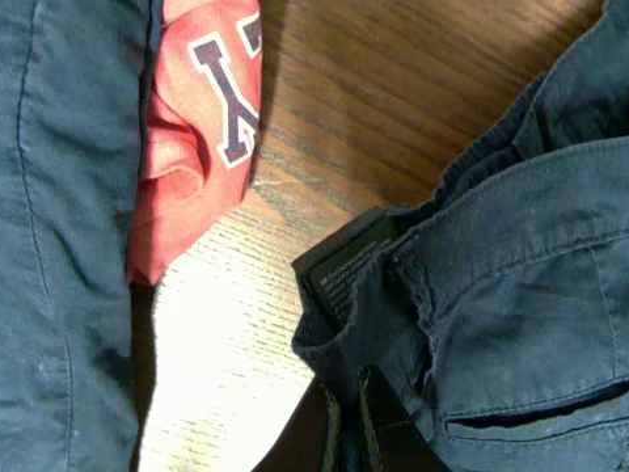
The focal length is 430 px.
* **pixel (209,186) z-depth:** 0.16m
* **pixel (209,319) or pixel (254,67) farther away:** Pixel (209,319)
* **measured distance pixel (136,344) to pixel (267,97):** 0.13m
